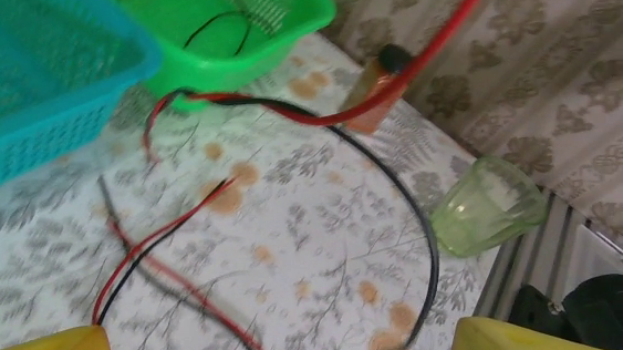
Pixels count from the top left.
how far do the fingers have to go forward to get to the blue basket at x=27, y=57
Something like 0.352 m.

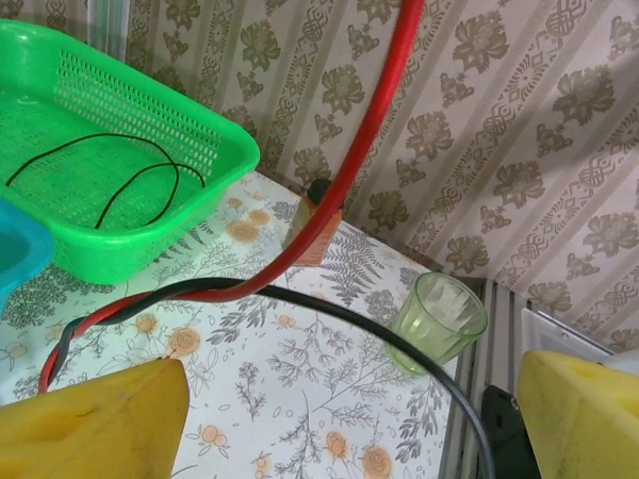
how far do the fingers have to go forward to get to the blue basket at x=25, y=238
Something like 0.175 m.

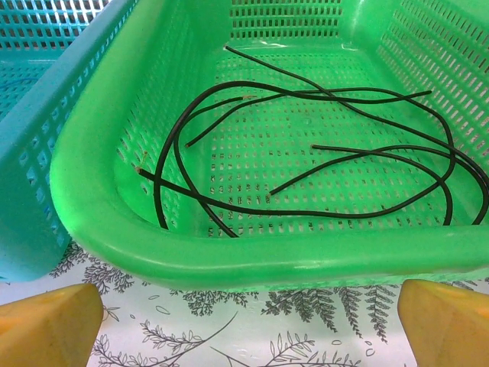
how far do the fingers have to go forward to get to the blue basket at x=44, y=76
Something like 0.068 m.

